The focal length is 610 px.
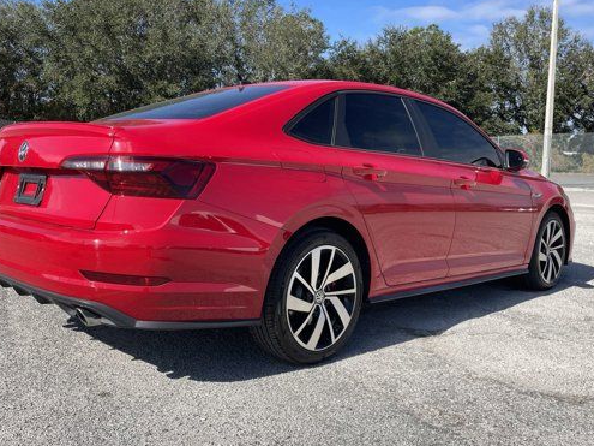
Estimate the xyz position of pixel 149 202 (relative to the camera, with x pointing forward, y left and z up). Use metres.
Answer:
(2.77, 0.67, 0.09)

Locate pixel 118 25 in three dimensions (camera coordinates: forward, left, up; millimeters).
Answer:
(32599, 9574, 10536)

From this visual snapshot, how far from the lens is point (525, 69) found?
44087mm

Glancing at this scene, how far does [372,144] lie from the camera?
12.5ft

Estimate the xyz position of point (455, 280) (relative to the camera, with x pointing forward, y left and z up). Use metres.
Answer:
(4.41, -1.14, -0.41)

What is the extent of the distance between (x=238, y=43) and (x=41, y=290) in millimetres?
35915

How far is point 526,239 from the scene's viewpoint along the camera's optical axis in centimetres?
520

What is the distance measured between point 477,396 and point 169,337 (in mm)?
1872

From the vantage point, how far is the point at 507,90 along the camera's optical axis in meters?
44.6

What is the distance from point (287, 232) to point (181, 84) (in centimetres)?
3255

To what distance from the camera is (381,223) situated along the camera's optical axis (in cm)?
370

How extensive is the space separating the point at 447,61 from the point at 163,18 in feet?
60.9

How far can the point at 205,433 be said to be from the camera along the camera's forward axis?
2.57 meters

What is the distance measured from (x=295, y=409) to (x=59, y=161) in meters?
1.67

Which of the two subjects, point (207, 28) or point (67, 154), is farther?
point (207, 28)

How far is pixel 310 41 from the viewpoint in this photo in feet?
118

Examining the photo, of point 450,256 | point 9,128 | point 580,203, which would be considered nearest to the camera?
point 9,128

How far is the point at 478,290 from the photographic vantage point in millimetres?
5484

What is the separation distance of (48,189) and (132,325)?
35.7 inches

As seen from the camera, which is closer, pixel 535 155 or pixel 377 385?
pixel 377 385

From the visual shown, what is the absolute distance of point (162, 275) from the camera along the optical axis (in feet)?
9.08

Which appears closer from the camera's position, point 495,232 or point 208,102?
point 208,102

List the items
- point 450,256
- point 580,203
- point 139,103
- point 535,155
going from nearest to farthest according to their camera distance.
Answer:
point 450,256
point 580,203
point 535,155
point 139,103
